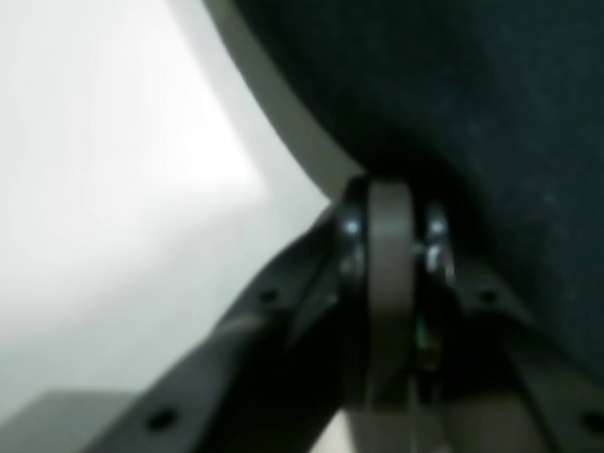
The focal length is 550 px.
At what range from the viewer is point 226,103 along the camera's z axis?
111 millimetres

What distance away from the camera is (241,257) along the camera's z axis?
11.3cm

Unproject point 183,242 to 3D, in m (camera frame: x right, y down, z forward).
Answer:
(-0.022, 0.003, 0.112)

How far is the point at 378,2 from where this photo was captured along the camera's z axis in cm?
10.8

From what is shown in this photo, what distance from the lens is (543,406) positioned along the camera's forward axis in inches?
2.43

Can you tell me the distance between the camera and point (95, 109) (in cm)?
10.9

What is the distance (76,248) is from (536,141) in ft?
0.308

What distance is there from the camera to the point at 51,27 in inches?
4.23

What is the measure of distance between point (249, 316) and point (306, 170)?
3.9 centimetres

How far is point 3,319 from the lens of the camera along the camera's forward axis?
110mm

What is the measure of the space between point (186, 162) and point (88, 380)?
45 mm

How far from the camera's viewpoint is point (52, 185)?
0.358ft

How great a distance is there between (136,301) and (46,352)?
1.8 cm

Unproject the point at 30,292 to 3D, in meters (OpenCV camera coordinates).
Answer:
(-0.049, 0.012, 0.110)

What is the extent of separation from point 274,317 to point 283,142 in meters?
0.042

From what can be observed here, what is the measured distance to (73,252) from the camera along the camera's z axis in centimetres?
11.0

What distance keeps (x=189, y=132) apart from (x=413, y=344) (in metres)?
0.059

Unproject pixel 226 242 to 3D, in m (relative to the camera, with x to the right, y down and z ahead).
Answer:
(-0.014, 0.003, 0.113)
